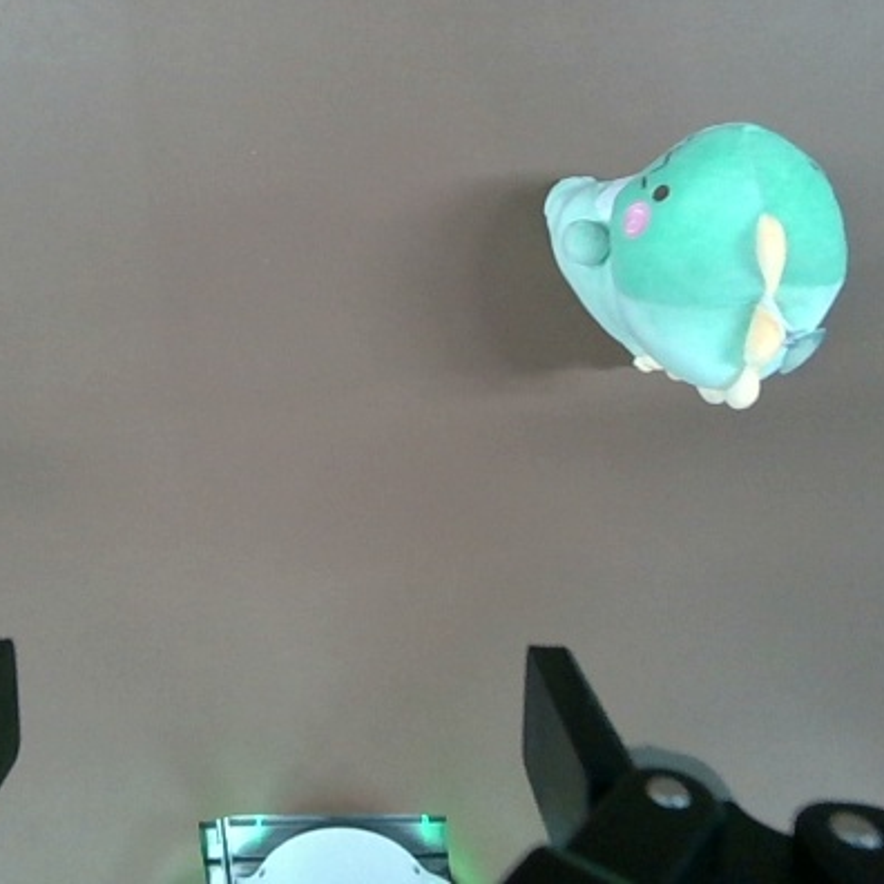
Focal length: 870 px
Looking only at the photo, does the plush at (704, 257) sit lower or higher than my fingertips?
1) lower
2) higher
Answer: 2
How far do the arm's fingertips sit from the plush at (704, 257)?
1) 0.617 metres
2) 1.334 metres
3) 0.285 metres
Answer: 3
